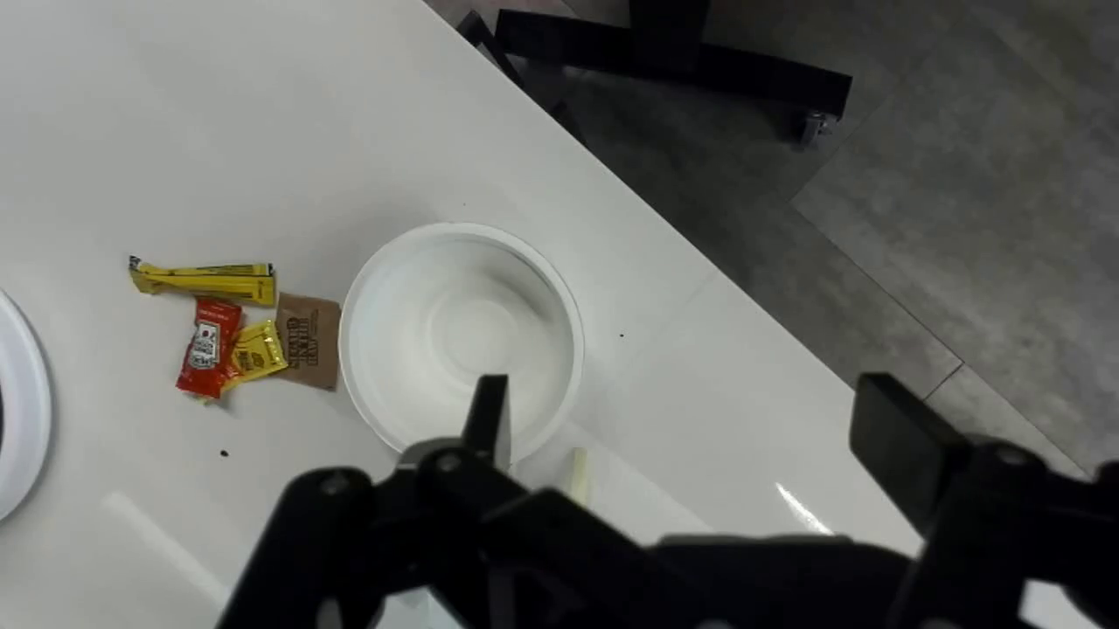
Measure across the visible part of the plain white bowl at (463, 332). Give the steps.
True span ≈ 15.3 cm
Edges: (341, 330), (583, 349)
Apparent span = √((583 − 341)² + (349 − 330)²) = 243 px
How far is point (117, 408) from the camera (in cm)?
48.9
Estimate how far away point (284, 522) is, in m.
0.10
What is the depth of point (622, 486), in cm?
44.7
